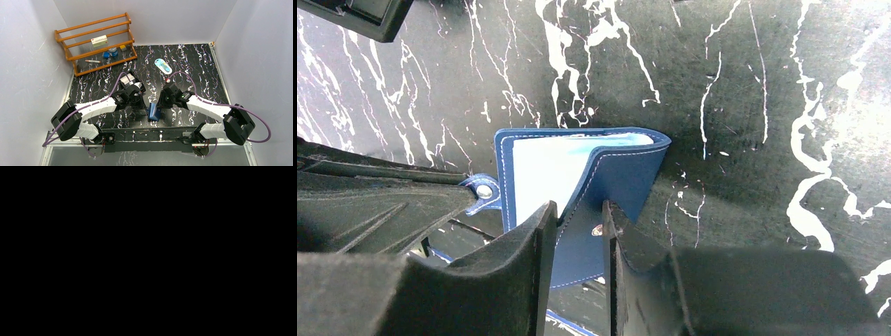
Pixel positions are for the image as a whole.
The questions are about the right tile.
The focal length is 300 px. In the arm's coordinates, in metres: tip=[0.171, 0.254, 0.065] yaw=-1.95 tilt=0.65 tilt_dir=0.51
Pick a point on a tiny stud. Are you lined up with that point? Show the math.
Tiny stud: pixel (597, 228)
Spot straight below the gripper: (578, 206)
Error right in the picture ≈ 0.007 m
Error up in the picture ≈ -0.017 m
Picture right, in the arm's axes = (cos(yaw), sin(yaw)) = (cos(-1.95), sin(-1.95)) = (-0.370, -0.929)
Picture up, in the arm's axes = (-sin(yaw), cos(yaw)) = (0.929, -0.370)
Move = error right × picture right + error up × picture up = 0.007 × (-0.370, -0.929) + (-0.017) × (0.929, -0.370) = (-0.018, 0.000) m
Goal = tip + move = (0.171, 0.254) + (-0.018, 0.000) = (0.153, 0.254) m
Distance to move = √((-0.018)² + 0.000²) = 0.018 m
Lined up (within 0.02 m)? 0.018 < 0.02, so yes
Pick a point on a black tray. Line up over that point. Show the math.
Black tray: pixel (368, 14)
Spot straight below the gripper: (578, 206)
Error right in the picture ≈ -0.157 m
Error up in the picture ≈ 0.084 m
Picture right, in the arm's axes = (cos(yaw), sin(yaw)) = (cos(-1.95), sin(-1.95)) = (-0.370, -0.929)
Picture up, in the arm's axes = (-sin(yaw), cos(yaw)) = (0.929, -0.370)
Move = error right × picture right + error up × picture up = -0.157 × (-0.370, -0.929) + 0.084 × (0.929, -0.370) = (0.136, 0.115) m
Goal = tip + move = (0.171, 0.254) + (0.136, 0.115) = (0.307, 0.369) m
Distance to move = √(0.136² + 0.115²) = 0.178 m
Lined up before the move (within 0.02 m)? 0.178 ≥ 0.02, so no
